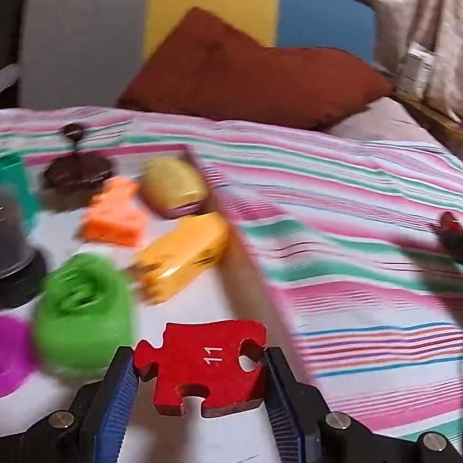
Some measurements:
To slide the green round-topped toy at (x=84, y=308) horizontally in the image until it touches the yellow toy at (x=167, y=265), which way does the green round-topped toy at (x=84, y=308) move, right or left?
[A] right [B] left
[A]
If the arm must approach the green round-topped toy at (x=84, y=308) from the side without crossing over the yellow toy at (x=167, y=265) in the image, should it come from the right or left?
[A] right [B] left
[B]
